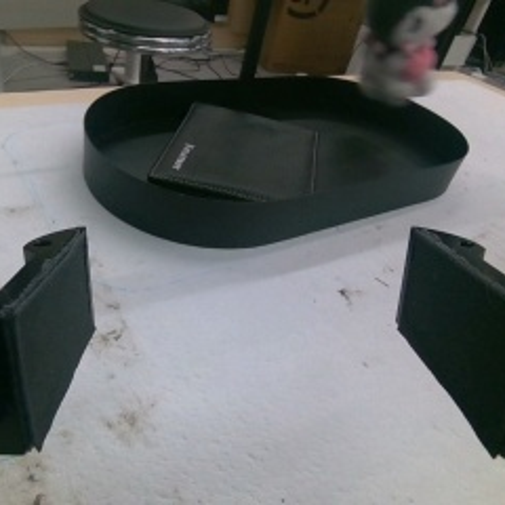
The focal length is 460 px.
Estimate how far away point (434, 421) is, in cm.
18.2
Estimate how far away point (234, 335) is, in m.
0.200
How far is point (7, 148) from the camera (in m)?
0.288
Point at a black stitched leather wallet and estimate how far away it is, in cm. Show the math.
Location: (238, 154)
Edge pixels: (169, 144), (315, 168)
Apparent span = √((315 - 169)² + (168 - 144)²) = 148 px
Real span ≈ 9.6 cm
Distance from the camera = focal length · real span / apparent span = 460 · 9.6 / 148 = 29.8 cm
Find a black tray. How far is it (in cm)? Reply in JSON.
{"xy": [394, 150], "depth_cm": 38.0}
